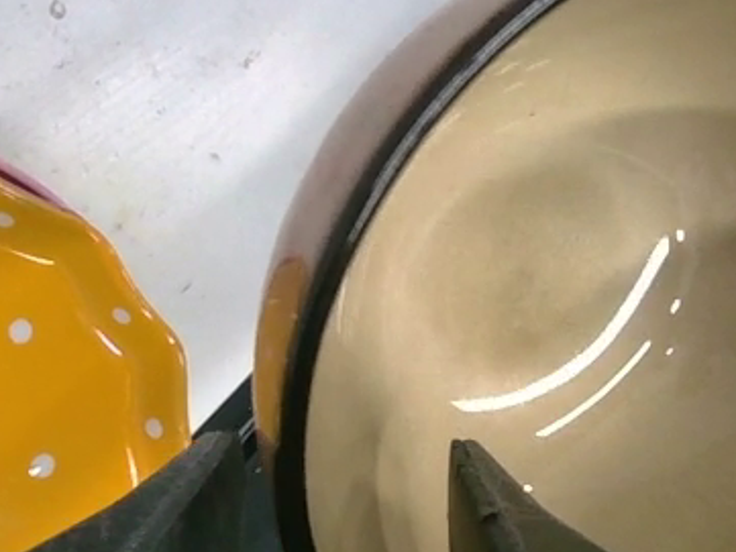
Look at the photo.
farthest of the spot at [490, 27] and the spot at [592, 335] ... The spot at [592, 335].
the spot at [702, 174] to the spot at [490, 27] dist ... 0.08 m.
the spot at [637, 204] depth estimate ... 0.17 m.
